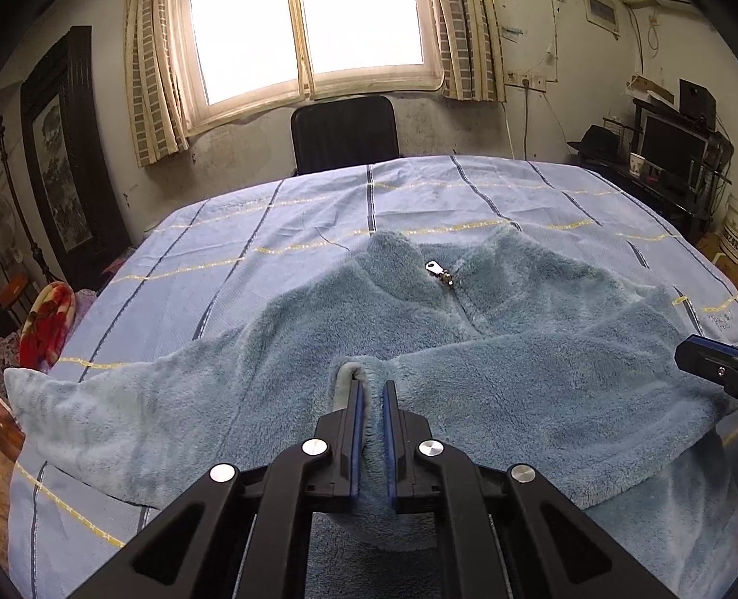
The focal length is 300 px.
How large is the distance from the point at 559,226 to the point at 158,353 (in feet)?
1.52

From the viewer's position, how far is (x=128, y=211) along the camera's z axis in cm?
117.5

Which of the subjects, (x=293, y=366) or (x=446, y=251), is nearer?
(x=293, y=366)

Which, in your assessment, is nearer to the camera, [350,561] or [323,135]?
[350,561]

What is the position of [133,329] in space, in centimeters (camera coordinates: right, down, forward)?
(-26.4, 2.9, 25.5)

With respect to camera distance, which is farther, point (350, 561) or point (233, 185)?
point (233, 185)

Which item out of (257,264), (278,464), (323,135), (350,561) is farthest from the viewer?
(323,135)

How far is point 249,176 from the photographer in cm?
120.4

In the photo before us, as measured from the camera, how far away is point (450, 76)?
893mm

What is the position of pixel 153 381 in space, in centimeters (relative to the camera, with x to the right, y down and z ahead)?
(-16.0, 5.8, 17.2)

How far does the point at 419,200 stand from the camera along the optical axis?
0.39 metres

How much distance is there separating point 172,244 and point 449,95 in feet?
3.66

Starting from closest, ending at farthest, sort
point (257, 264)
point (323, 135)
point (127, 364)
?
point (127, 364) < point (257, 264) < point (323, 135)

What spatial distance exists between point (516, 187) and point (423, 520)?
1.584ft

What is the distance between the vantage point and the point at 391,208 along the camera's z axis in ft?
1.24

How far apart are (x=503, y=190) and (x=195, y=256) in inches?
18.21

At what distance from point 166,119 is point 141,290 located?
1.01 metres

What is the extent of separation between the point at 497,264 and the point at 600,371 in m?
0.12

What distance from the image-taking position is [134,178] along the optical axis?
1.09 metres

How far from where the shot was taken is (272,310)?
0.21 meters

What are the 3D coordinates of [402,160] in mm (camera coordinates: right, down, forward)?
(63, -265, 519)

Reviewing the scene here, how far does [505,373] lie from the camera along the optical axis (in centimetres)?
13.7

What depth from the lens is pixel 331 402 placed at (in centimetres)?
15.2
